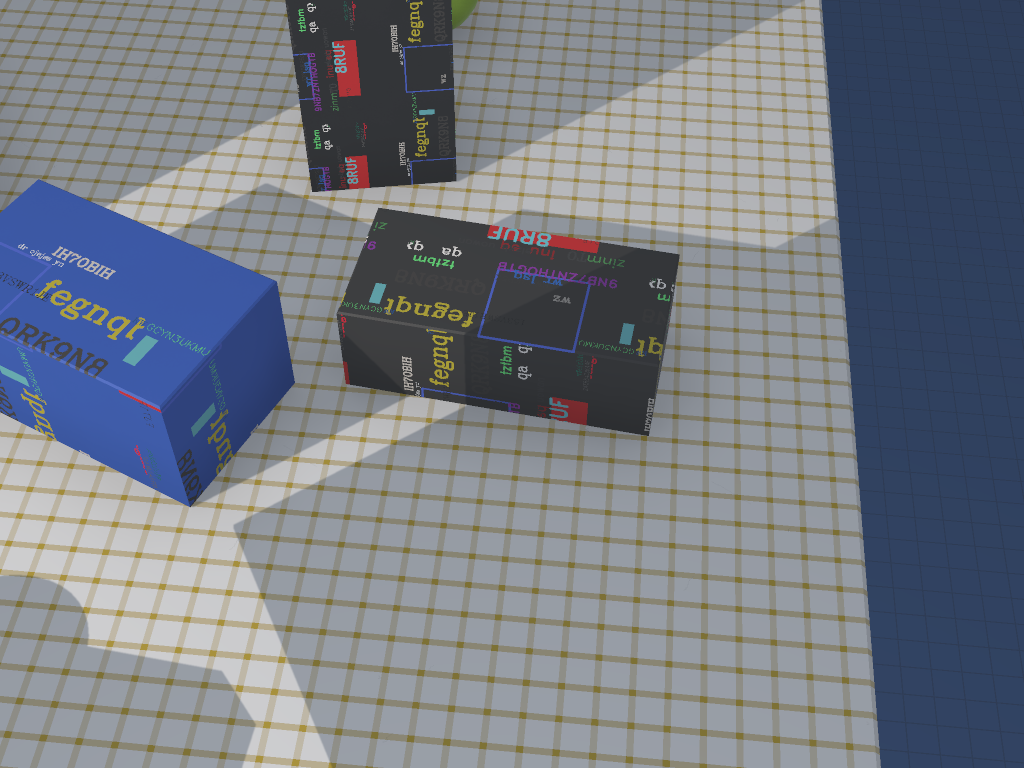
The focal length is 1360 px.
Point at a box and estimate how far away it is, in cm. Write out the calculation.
Pixel: (134, 342)
Edge pixels: (81, 452), (173, 237)
Apparent size = √((173 - 81)² + (452 - 237)²) = 234 px
Physical size ≈ 9.8 cm
Depth = focal length × physical size / apparent size = 1360 × 9.8 / 234 = 57.0 cm
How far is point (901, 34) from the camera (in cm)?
186.6
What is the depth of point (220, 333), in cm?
52.8
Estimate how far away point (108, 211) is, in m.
0.571
